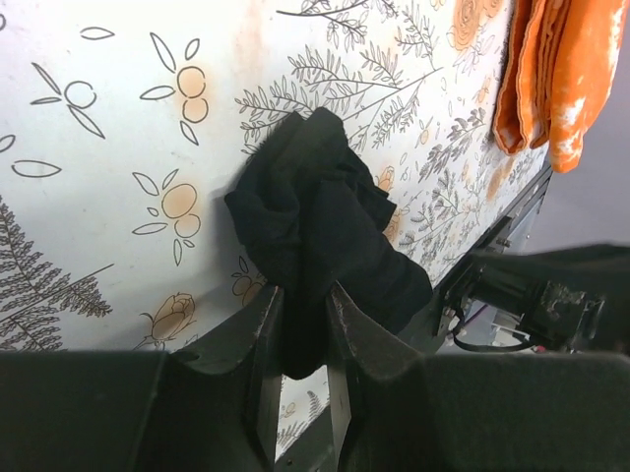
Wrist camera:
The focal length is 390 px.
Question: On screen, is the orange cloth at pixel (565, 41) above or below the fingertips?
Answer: above

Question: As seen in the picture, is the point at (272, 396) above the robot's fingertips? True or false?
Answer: false

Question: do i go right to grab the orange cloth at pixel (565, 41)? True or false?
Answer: true

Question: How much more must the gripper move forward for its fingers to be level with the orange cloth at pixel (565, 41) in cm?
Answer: about 21.4cm

